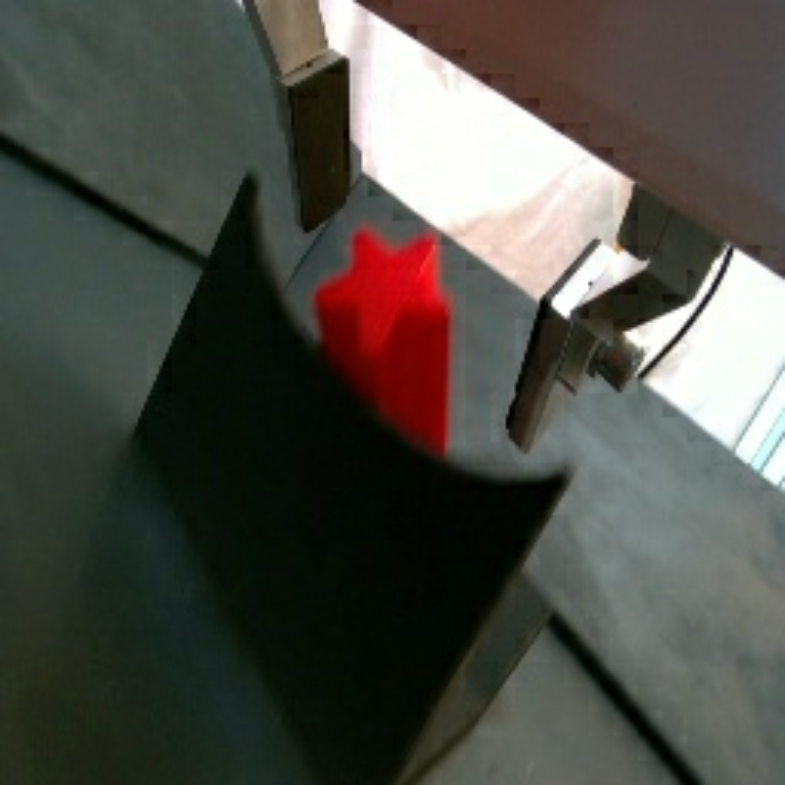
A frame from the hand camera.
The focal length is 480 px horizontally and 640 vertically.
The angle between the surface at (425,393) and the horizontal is 79 deg.
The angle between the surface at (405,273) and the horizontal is 55 deg.
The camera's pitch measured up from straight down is 82 deg.
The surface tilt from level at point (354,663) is 90 deg.
